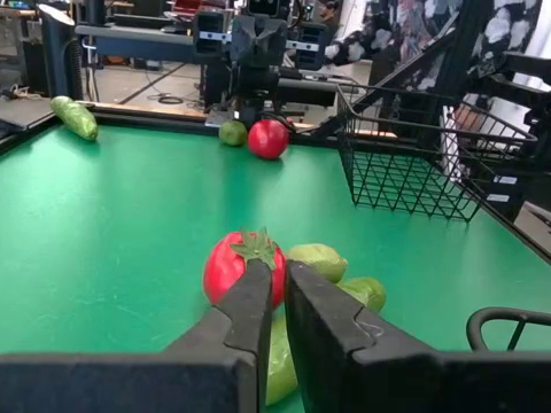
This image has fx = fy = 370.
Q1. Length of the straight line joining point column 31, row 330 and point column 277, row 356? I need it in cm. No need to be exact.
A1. 18 cm

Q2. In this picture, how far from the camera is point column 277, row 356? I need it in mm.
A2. 250 mm

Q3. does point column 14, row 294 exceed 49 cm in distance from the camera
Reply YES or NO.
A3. NO

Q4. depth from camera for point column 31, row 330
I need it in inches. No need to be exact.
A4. 10 in

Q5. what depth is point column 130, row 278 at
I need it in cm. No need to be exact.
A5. 32 cm

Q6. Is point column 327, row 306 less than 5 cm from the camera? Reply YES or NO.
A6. NO

